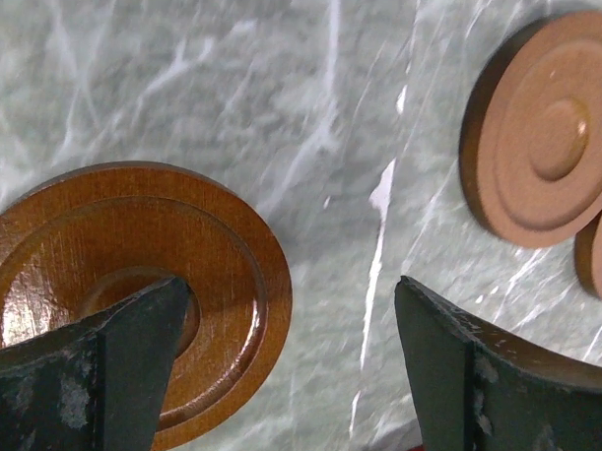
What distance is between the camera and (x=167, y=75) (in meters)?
0.136

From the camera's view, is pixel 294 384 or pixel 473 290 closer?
pixel 294 384

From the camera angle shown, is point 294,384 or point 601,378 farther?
point 294,384

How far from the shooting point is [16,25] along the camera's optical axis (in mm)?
118

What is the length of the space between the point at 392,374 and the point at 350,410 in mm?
28

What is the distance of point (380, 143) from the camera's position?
0.570ft

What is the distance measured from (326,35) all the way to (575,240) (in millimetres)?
190

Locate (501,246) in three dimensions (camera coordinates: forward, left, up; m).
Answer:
(0.219, -0.104, -0.011)

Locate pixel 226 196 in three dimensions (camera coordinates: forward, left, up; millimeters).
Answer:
(145, 25, 10)

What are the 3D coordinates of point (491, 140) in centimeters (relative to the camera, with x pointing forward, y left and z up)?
(18.2, -8.2, 3.7)

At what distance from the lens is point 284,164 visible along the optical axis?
0.525 ft

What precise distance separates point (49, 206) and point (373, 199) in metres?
0.119

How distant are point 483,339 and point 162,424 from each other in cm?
12.6

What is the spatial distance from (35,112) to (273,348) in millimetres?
113

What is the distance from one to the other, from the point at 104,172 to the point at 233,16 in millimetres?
65

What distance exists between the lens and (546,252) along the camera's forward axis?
9.28 inches

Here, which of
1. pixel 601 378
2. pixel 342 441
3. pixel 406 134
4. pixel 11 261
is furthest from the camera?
pixel 342 441

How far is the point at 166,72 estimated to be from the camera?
0.136 metres

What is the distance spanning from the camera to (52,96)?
0.125 m

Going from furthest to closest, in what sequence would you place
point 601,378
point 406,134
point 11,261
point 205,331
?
point 406,134
point 205,331
point 11,261
point 601,378

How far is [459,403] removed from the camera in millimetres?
85

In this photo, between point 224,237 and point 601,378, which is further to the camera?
point 224,237

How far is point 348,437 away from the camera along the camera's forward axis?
0.706 feet
